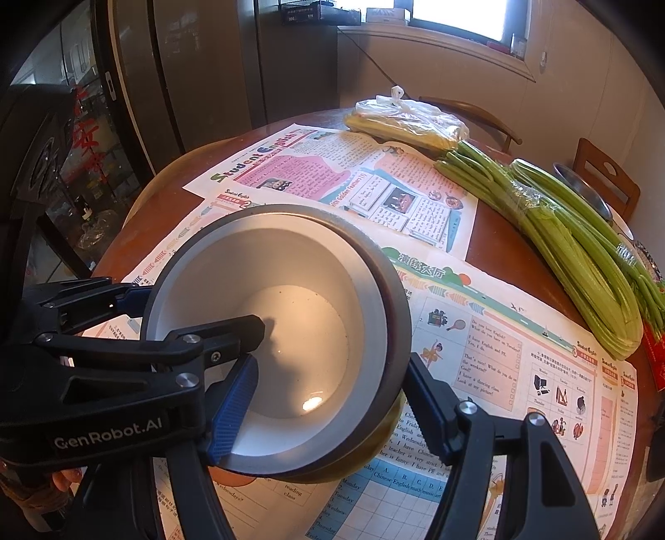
<question>Depth-wise, pixel (x=183, y=350) or pixel (x=510, y=203): which comes first?</question>
<answer>The nearer one is pixel (x=183, y=350).</answer>
<question>What's the z-distance of pixel (x=224, y=441) from the camera, in millimetres?</question>
<answer>Depth: 68 mm.</answer>
<question>Determine whether pixel (x=213, y=295) is positioned farther from the camera than pixel (x=116, y=366). Yes or no?</question>
<answer>yes</answer>
